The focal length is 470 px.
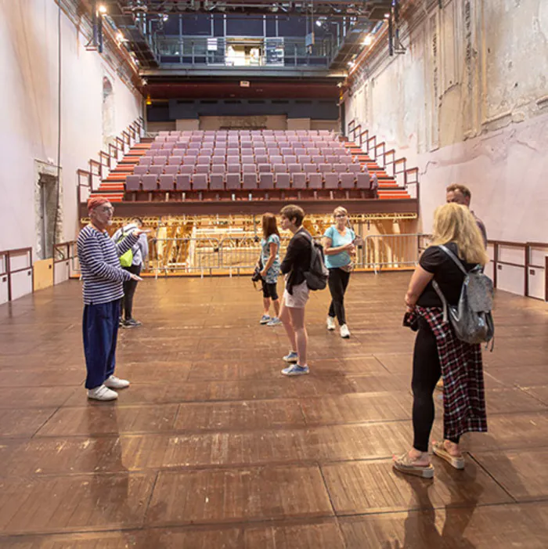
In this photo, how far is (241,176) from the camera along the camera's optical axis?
14.3 metres

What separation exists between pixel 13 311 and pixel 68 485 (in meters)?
5.78

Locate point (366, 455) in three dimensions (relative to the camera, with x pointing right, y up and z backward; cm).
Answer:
(54, -106, -278)

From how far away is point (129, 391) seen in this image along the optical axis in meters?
3.90

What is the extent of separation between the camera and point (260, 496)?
2.36 metres

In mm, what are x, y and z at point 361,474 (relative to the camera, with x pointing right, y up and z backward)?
(471, -1082, -2557)

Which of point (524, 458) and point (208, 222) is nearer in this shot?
point (524, 458)

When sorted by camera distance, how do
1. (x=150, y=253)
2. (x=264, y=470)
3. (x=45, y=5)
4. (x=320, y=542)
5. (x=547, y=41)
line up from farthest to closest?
1. (x=150, y=253)
2. (x=45, y=5)
3. (x=547, y=41)
4. (x=264, y=470)
5. (x=320, y=542)

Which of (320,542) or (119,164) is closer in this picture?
(320,542)

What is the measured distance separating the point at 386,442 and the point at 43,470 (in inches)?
79.2

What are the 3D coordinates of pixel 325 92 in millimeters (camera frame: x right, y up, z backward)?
(2479, 8819, -22891)

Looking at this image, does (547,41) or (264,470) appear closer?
(264,470)

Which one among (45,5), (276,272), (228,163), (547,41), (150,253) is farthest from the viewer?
(228,163)

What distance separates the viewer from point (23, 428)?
3.21m

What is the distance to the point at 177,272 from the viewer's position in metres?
11.9

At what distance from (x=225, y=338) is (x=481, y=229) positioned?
3.17 meters

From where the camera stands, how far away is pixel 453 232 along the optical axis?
2.39 meters

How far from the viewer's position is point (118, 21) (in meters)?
15.3

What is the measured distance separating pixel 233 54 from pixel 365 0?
457 inches

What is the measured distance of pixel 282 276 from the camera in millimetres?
11031

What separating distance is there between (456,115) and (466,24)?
5.88 ft

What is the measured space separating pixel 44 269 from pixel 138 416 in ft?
25.1

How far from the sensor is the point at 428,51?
12008 millimetres
